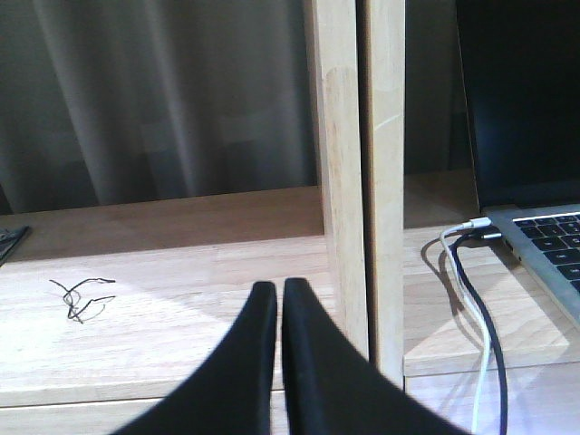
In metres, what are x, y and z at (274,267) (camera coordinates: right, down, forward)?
(-0.005, 0.064, 0.421)

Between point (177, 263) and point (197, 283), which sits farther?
point (177, 263)

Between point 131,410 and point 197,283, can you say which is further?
point 197,283

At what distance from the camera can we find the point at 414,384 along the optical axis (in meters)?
0.321

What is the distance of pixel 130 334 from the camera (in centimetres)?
36.0

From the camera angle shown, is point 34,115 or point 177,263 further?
point 34,115

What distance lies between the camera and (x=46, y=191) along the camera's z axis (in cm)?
67.5

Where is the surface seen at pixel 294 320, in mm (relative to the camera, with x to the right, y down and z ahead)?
(3, 25, 94)

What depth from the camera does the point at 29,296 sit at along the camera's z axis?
0.425 metres

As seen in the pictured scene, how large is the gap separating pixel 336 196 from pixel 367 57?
0.247 feet

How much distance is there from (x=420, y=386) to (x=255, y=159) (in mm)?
403

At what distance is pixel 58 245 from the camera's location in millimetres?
511

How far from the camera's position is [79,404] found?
12.90 inches

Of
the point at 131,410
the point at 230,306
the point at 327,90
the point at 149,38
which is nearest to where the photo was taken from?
the point at 327,90

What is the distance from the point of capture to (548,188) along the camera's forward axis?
44.7 centimetres

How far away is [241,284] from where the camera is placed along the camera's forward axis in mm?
404

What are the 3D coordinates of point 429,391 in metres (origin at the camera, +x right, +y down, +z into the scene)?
(0.107, 0.138, 0.324)

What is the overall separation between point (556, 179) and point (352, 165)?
1.010 ft

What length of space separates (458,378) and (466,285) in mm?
70

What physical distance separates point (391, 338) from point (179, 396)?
0.260m

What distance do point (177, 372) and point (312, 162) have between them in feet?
1.249

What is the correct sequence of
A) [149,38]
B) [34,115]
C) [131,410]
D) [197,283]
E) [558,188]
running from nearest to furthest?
[131,410]
[197,283]
[558,188]
[149,38]
[34,115]

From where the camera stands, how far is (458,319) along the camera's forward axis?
1.109ft
